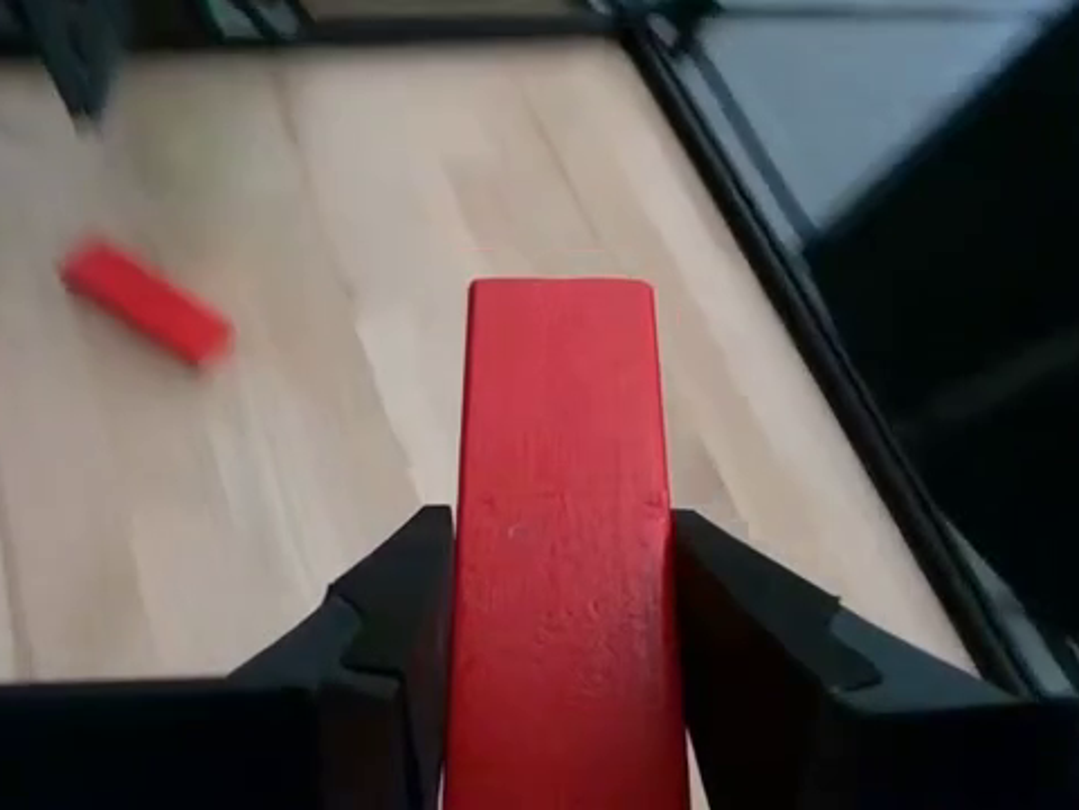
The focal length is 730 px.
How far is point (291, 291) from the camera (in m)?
0.423
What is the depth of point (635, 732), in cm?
8.2
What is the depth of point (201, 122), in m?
0.454
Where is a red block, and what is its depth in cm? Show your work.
Location: (556, 451)
Opposite edges: (457, 543), (668, 543)
Apparent size = 668 − 457 = 211 px
Physical size ≈ 2.7 cm
Depth = focal length × physical size / apparent size = 730 × 2.7 / 211 = 9.3 cm
